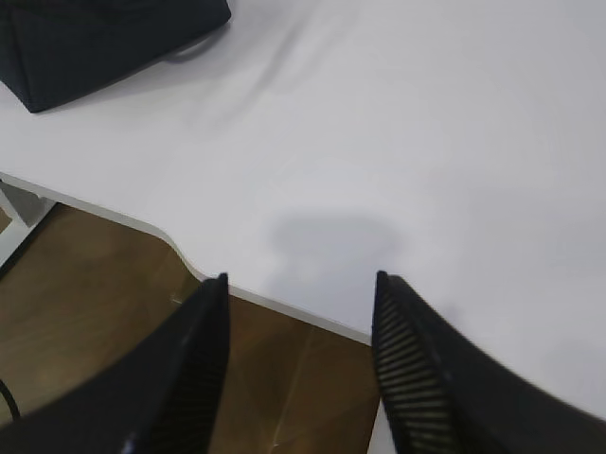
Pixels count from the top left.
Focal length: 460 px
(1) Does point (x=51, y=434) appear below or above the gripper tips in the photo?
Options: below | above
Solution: below
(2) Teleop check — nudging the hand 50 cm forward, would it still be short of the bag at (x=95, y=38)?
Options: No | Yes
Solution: No
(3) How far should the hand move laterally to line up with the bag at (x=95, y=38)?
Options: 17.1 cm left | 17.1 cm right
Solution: 17.1 cm left
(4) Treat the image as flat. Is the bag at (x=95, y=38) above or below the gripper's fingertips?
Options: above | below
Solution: above
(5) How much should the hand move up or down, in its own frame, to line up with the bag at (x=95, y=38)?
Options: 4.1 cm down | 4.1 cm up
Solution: 4.1 cm up
